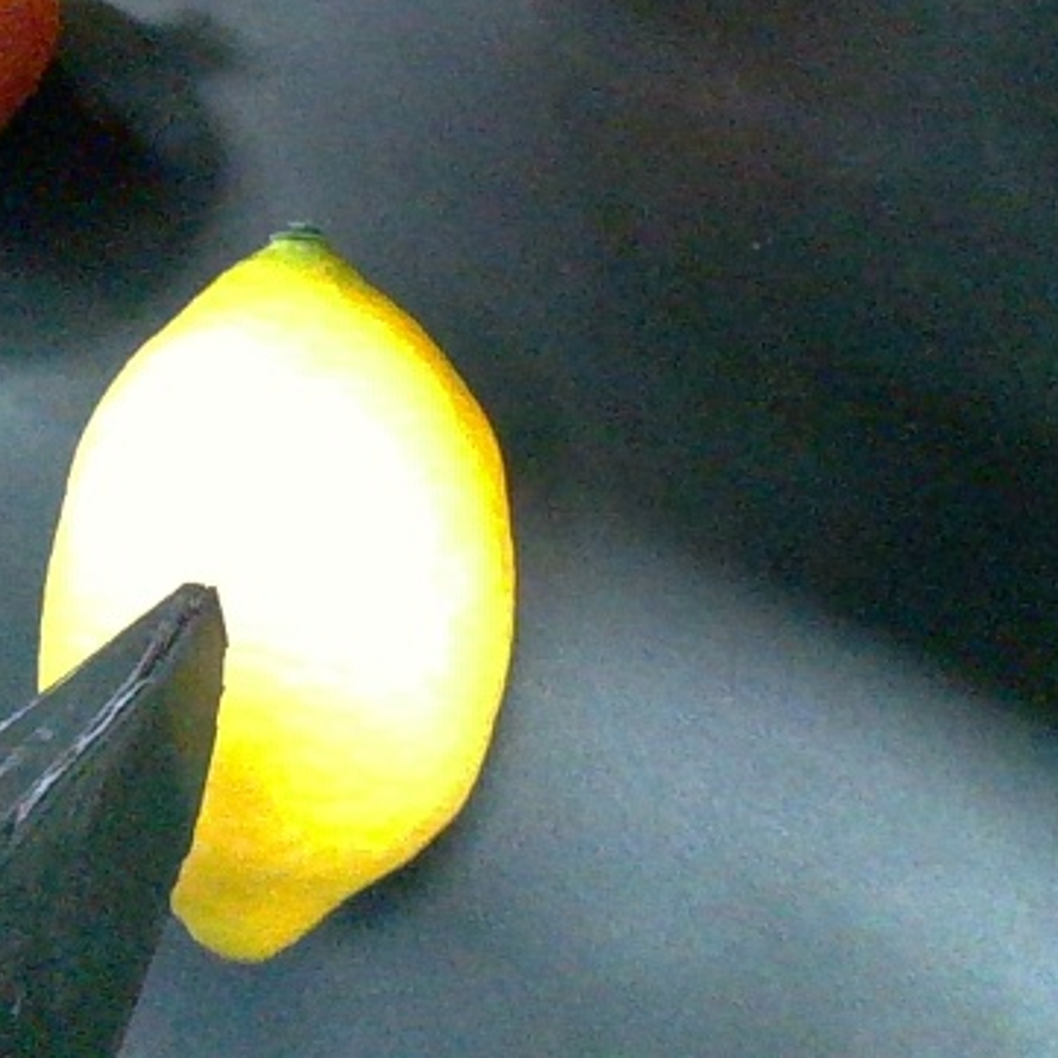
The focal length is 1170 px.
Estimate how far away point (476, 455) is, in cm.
15.5
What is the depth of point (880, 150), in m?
0.216
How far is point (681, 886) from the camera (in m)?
0.170
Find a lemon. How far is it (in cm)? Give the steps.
Position in the image: (291, 455)
Edge pixels: (122, 370), (445, 824)
Span in pixels = √((445 − 122)² + (824 − 370)²) = 557 px
Real span ≈ 7.1 cm
Depth = focal length × real span / span in pixels = 1170 × 7.1 / 557 = 14.9 cm
